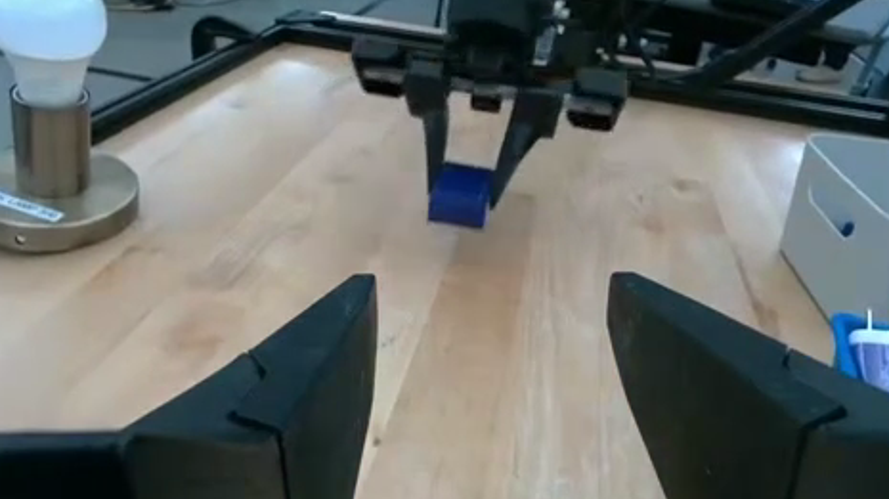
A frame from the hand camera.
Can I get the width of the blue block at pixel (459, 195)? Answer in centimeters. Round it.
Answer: About 3 cm
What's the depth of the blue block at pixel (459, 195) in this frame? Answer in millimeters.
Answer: About 373 mm
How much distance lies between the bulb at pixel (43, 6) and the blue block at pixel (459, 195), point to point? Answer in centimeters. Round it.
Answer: About 25 cm
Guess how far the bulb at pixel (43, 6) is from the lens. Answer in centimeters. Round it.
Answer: About 32 cm
